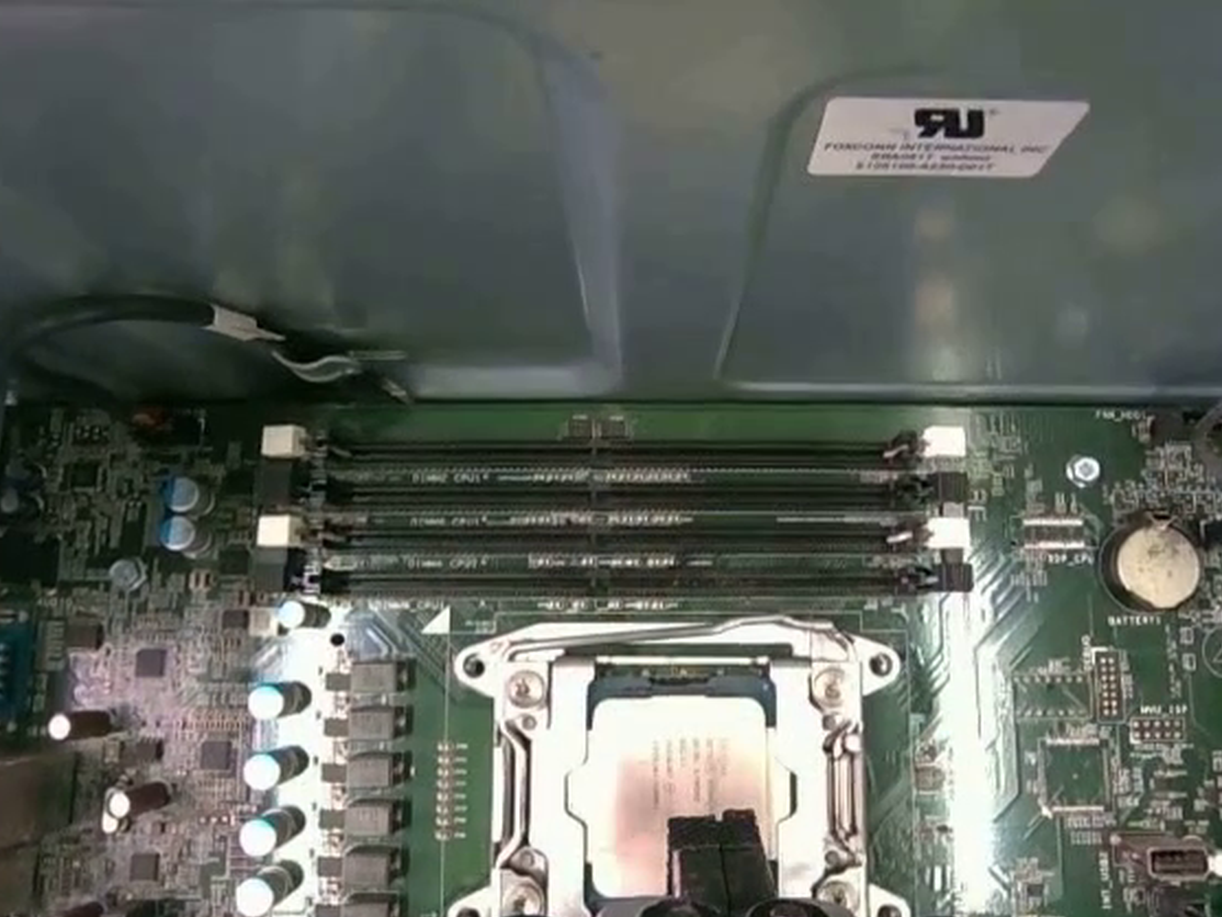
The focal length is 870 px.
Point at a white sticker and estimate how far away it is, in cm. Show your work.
Position in the image: (872, 134)
Edge pixels: (819, 135), (1063, 139)
Size in the image = √((1063 − 819)² + (139 − 135)²) = 244 px
Real size ≈ 3.0 cm
Depth = focal length × real size / size in the image = 870 × 3.0 / 244 = 10.7 cm
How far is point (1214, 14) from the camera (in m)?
0.084
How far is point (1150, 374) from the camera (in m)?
0.198
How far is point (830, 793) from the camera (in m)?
0.193
